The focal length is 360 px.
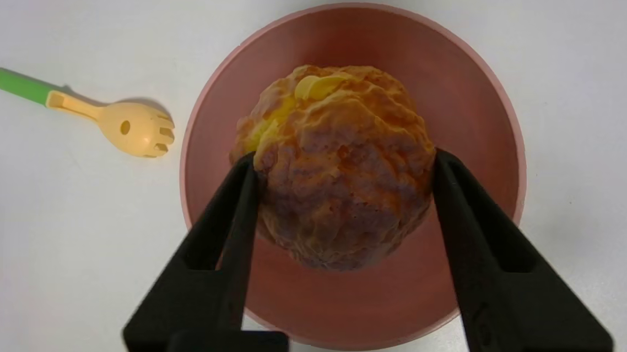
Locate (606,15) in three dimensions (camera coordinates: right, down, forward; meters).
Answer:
(0.167, -0.092, 0.202)

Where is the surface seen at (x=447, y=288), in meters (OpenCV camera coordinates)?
(0.061, 0.051, 0.161)

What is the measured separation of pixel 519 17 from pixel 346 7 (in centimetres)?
12.4

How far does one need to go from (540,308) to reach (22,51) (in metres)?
0.383

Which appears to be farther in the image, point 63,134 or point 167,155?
point 63,134

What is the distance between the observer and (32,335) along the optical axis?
277 mm

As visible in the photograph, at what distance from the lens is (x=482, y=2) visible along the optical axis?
0.216 metres

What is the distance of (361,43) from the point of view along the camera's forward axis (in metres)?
0.175

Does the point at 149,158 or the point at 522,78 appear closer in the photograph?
the point at 522,78

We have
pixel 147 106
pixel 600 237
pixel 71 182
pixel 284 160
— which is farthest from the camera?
pixel 71 182

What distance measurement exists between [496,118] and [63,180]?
0.302 meters

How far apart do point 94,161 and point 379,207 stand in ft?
0.821

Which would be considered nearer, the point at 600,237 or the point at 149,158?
the point at 600,237

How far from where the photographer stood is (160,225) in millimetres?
257

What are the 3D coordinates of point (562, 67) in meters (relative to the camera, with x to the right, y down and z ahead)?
(0.145, -0.063, 0.205)

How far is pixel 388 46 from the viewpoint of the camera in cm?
17.1

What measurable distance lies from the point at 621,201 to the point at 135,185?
309mm

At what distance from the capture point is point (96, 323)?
26.5cm

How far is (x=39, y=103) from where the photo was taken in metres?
0.286

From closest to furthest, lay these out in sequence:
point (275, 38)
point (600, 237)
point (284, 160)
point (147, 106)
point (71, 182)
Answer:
point (284, 160), point (275, 38), point (600, 237), point (147, 106), point (71, 182)

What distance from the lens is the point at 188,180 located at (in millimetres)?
169

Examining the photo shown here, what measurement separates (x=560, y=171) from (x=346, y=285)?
14.0 cm

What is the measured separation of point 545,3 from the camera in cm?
20.9
